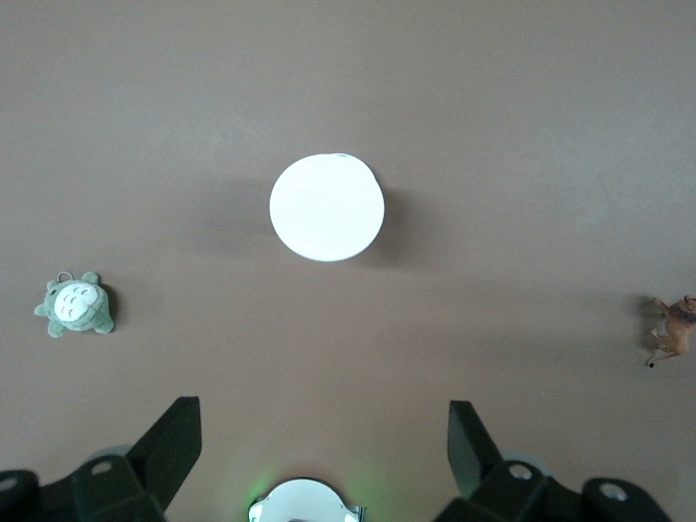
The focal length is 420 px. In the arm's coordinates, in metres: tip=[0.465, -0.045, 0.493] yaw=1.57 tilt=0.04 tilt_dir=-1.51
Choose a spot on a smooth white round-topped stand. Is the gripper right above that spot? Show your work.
Smooth white round-topped stand: at (327, 208)
Where the gripper would land: (357, 276)
Error right in the picture ~ -0.022 m
Error up in the picture ~ 0.096 m
Picture right, in the arm's axes = (cos(yaw), sin(yaw)) = (cos(1.57), sin(1.57)) = (0.001, 1.000)
Picture up, in the arm's axes = (-sin(yaw), cos(yaw)) = (-1.000, 0.001)
Move = error right * picture right + error up * picture up = -0.022 * (0.001, 1.000) + 0.096 * (-1.000, 0.001) = (-0.096, -0.022) m
Goal = tip + move = (0.465, -0.045) + (-0.096, -0.022) = (0.369, -0.067) m
Distance to move = sqrt((-0.096)**2 + (-0.022)**2) = 0.098 m
Lined up (within 0.02 m)? 0.098 >= 0.02, so no
